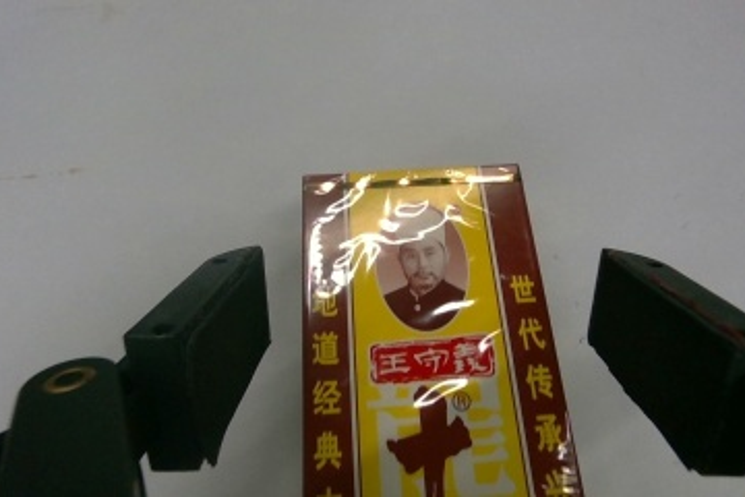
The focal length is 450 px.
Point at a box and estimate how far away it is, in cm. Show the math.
Position in the image: (437, 419)
Endpoints: (305, 336), (551, 330)
Apparent size = √((551 - 305)² + (336 - 330)²) = 246 px
Actual size ≈ 5.7 cm
Distance = focal length × actual size / apparent size = 450 × 5.7 / 246 = 10.4 cm
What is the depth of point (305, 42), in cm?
16.7
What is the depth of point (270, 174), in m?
0.146
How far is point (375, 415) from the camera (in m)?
0.097
